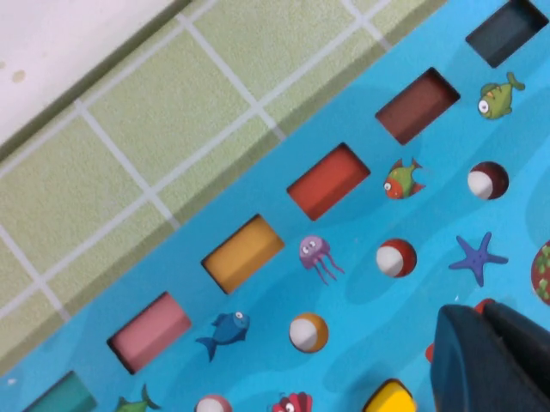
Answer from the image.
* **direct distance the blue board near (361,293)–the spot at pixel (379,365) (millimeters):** 22
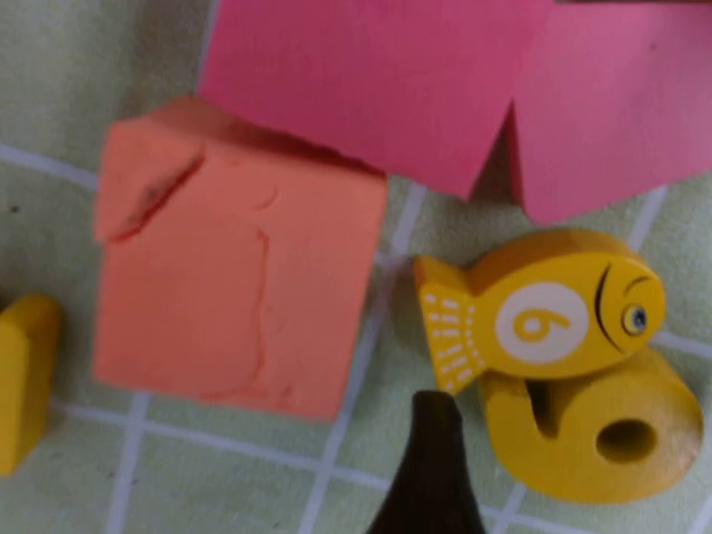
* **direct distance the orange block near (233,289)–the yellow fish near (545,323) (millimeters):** 53
